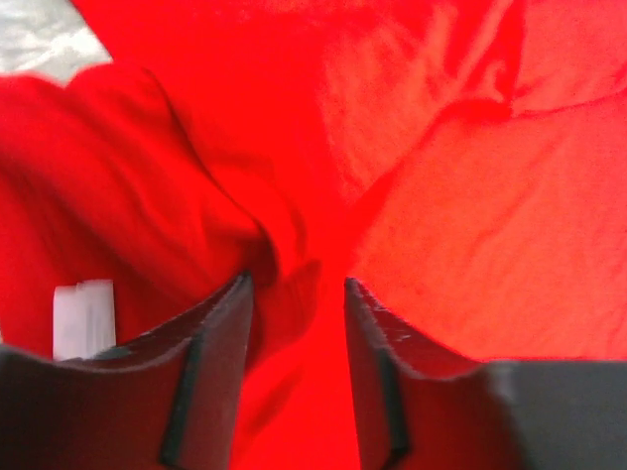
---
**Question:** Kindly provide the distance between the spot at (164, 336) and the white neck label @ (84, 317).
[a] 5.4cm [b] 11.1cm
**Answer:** [a] 5.4cm

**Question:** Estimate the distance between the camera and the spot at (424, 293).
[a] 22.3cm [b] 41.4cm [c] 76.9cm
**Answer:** [a] 22.3cm

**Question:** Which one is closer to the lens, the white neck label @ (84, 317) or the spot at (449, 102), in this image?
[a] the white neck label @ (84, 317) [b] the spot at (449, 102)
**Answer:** [a] the white neck label @ (84, 317)

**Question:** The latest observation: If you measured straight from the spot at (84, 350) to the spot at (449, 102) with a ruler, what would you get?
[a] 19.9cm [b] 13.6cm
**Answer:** [a] 19.9cm

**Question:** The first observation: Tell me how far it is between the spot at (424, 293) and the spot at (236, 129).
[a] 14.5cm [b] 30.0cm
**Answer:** [a] 14.5cm

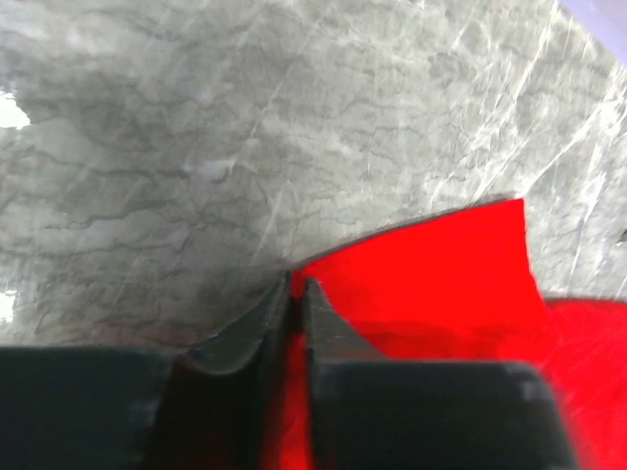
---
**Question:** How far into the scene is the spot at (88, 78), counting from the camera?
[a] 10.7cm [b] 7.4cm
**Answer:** [a] 10.7cm

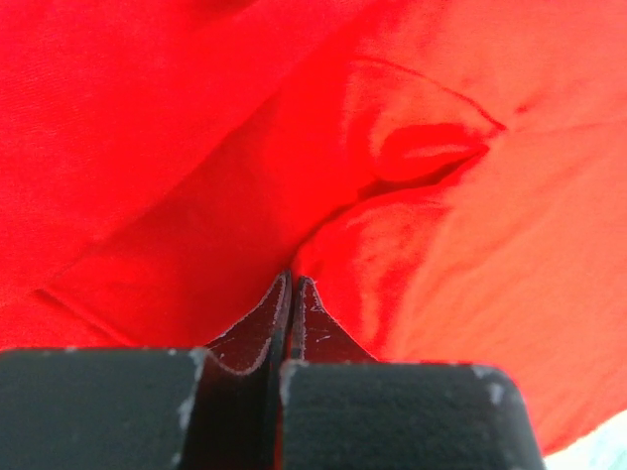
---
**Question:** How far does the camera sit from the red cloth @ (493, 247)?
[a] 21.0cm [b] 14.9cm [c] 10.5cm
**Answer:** [a] 21.0cm

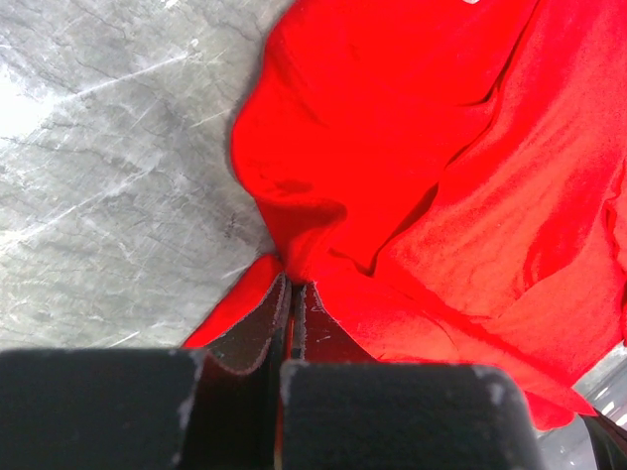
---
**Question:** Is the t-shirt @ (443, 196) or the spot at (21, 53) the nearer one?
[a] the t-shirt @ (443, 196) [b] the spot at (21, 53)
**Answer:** [b] the spot at (21, 53)

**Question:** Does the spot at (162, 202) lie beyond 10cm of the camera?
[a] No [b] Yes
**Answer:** [b] Yes

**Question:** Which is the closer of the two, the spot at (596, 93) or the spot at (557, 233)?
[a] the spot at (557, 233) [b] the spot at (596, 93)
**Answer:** [b] the spot at (596, 93)

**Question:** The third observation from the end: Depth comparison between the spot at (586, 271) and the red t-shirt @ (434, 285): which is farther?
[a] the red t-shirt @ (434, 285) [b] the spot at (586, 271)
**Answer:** [b] the spot at (586, 271)

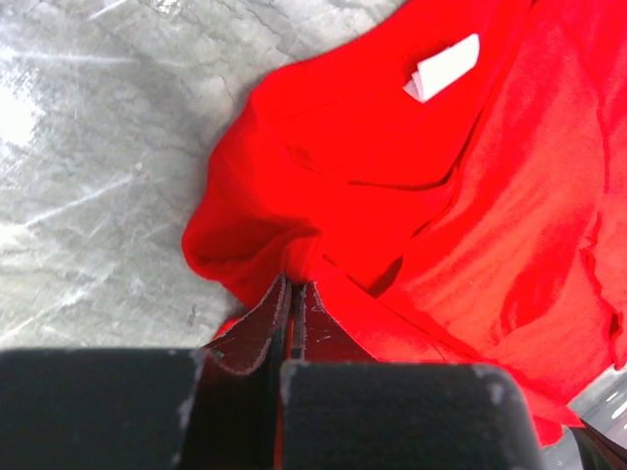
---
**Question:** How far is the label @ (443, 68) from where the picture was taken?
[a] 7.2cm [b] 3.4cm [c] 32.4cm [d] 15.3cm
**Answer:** [d] 15.3cm

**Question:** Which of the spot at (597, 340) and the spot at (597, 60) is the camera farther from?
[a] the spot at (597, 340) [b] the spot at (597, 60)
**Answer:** [a] the spot at (597, 340)

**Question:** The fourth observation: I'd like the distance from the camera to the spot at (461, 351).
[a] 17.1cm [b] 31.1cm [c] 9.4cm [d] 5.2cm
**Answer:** [b] 31.1cm

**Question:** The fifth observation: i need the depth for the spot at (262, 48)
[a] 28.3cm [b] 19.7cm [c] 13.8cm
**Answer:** [c] 13.8cm

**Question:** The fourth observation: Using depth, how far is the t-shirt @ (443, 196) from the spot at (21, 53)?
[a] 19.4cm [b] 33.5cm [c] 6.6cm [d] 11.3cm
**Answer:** [a] 19.4cm

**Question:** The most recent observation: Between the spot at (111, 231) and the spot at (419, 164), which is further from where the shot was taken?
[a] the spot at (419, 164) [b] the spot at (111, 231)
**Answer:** [a] the spot at (419, 164)

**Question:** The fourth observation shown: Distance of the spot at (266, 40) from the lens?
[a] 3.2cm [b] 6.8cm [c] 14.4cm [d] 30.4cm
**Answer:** [c] 14.4cm

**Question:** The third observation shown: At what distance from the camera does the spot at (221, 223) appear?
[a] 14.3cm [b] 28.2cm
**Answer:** [a] 14.3cm

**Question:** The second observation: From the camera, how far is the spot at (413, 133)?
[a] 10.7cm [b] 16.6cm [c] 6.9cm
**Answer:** [b] 16.6cm

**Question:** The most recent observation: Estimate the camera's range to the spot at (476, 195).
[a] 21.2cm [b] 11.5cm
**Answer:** [a] 21.2cm

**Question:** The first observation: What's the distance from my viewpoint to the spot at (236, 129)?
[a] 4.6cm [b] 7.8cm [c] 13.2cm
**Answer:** [c] 13.2cm

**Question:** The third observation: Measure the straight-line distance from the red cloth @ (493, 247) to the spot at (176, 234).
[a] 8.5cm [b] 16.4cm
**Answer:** [b] 16.4cm

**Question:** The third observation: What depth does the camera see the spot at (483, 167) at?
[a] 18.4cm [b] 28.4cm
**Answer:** [a] 18.4cm

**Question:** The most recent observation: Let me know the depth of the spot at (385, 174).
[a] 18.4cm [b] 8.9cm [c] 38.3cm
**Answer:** [a] 18.4cm

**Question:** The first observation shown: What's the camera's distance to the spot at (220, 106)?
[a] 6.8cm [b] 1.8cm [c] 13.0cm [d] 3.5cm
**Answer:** [c] 13.0cm

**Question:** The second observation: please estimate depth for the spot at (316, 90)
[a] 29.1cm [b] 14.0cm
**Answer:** [b] 14.0cm

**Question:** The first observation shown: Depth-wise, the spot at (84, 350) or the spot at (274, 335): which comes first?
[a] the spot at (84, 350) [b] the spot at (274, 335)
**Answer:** [a] the spot at (84, 350)

